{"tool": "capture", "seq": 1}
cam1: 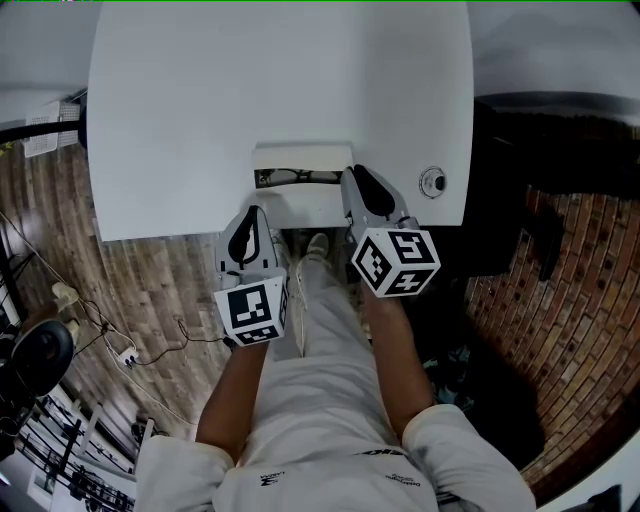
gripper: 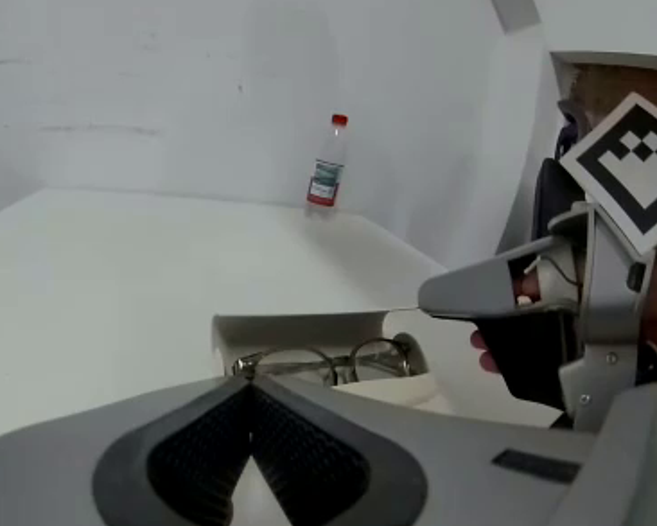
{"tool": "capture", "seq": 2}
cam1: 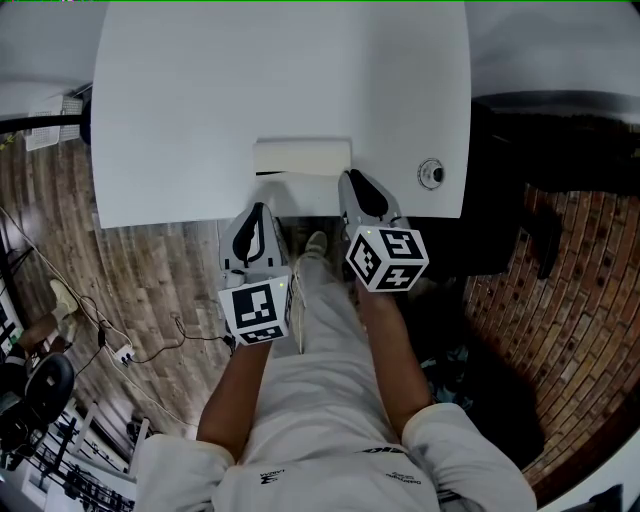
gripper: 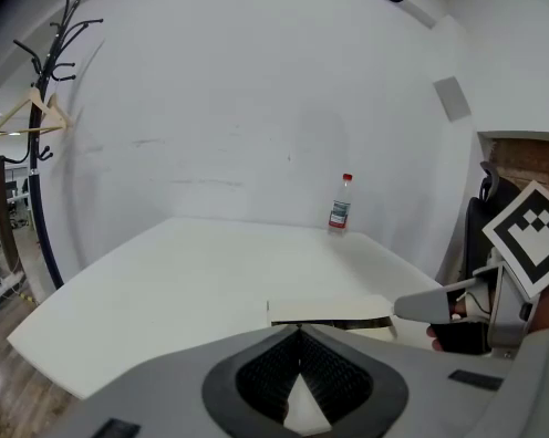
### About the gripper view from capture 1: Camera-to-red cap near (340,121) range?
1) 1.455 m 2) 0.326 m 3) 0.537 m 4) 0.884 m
3

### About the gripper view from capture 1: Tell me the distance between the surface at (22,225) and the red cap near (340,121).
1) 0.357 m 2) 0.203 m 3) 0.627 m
3

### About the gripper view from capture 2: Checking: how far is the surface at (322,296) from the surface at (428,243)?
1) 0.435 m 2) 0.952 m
2

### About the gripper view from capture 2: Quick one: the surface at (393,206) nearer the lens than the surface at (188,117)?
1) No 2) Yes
1

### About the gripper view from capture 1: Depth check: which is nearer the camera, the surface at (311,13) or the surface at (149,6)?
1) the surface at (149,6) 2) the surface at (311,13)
1

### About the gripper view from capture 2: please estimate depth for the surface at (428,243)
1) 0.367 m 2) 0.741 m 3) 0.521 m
2

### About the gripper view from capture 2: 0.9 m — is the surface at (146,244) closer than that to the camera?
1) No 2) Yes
2

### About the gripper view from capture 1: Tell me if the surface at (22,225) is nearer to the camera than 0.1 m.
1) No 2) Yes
1

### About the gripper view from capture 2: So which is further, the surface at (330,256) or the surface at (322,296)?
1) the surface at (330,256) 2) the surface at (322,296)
1

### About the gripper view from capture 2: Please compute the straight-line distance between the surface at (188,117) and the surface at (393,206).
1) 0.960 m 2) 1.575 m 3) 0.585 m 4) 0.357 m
1

